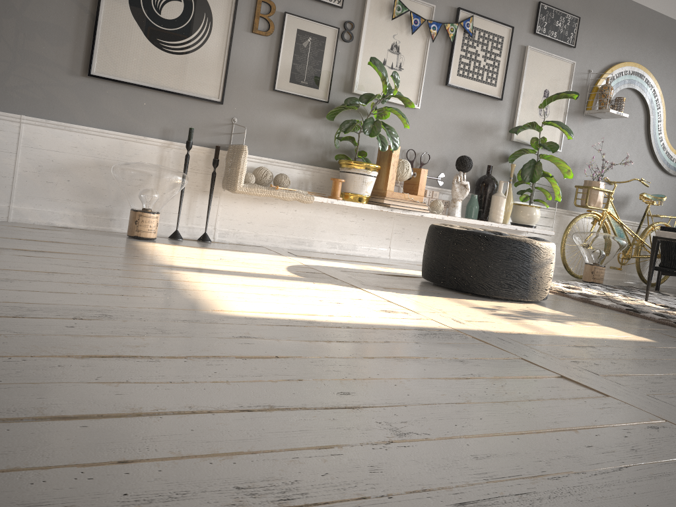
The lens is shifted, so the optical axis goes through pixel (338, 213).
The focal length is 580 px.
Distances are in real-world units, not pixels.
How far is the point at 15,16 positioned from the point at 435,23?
2.80 metres

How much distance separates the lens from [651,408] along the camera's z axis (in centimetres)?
149

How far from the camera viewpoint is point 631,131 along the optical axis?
18.4ft

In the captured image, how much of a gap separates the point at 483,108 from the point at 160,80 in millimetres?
2569

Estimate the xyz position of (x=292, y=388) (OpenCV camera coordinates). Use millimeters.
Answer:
(-96, 371, 1240)

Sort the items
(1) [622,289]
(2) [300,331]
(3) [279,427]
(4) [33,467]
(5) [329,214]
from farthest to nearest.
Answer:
(1) [622,289]
(5) [329,214]
(2) [300,331]
(3) [279,427]
(4) [33,467]

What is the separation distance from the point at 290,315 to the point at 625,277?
15.9 feet

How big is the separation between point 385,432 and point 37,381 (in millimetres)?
646

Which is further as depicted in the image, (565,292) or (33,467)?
(565,292)

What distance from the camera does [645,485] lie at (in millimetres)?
1018

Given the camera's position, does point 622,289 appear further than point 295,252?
Yes

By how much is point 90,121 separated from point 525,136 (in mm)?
3425

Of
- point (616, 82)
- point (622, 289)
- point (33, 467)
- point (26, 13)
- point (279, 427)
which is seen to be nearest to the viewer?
point (33, 467)

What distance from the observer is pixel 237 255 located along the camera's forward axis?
326 cm

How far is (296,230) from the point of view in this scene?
162 inches

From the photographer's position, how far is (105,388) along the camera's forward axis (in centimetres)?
108

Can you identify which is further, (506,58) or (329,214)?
(506,58)

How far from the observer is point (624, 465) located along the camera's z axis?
1.09 metres

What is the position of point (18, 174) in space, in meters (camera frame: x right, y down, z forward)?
(-1.80, -0.22, 3.30)

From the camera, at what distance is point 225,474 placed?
837 millimetres

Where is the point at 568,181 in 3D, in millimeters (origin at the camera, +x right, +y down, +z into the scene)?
(2082, -293, 5285)

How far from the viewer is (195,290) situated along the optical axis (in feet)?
6.95

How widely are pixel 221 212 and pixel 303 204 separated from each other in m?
0.59
